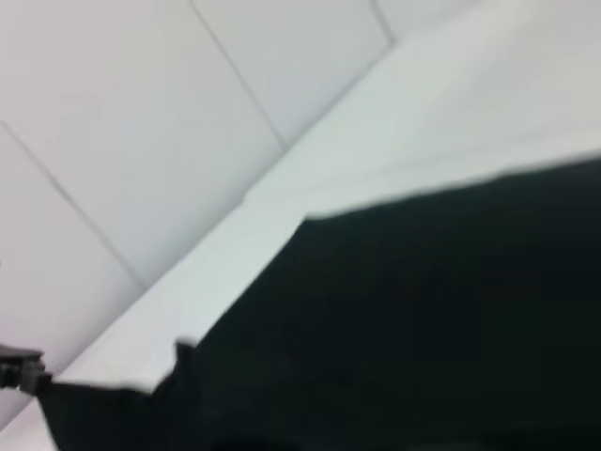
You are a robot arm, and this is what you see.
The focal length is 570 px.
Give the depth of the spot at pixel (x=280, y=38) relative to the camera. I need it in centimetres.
115.0 centimetres
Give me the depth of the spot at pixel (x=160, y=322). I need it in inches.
30.6 inches
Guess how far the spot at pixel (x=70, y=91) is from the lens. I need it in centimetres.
92.8 centimetres
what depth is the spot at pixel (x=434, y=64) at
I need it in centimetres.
100.0 centimetres
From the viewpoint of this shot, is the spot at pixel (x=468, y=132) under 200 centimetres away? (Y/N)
Y
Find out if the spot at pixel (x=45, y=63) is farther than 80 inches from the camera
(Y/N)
N
